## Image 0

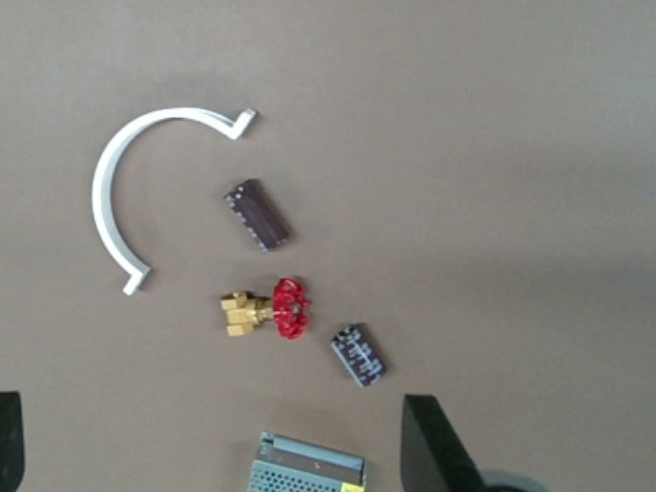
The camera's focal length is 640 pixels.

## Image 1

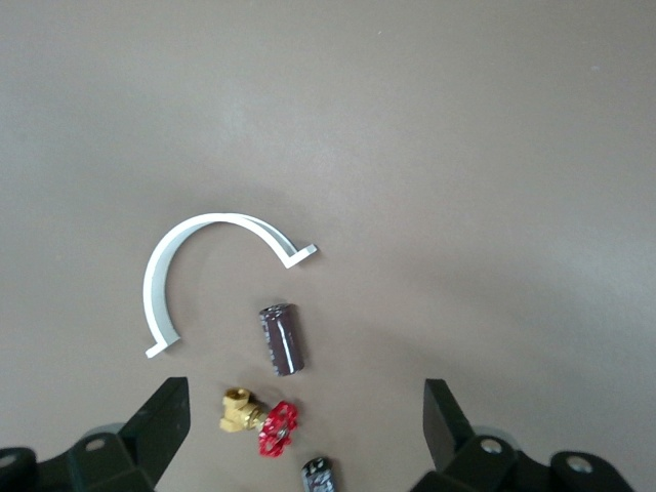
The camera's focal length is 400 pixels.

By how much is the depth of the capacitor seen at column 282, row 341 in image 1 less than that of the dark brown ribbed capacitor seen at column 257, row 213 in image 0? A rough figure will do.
19 cm
